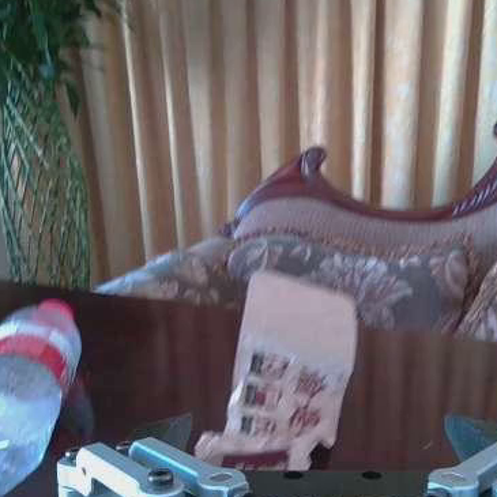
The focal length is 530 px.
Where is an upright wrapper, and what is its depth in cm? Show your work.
Pixel: (287, 381)
Endpoints: (234, 364), (342, 399)
Span in the image = √((342 - 234)² + (399 - 364)²) = 114 px
Actual span ≈ 6.8 cm
Depth = focal length × actual span / span in the image = 530 × 6.8 / 114 = 31.6 cm
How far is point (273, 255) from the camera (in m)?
1.503
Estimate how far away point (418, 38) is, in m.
1.923
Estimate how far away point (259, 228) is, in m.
1.654
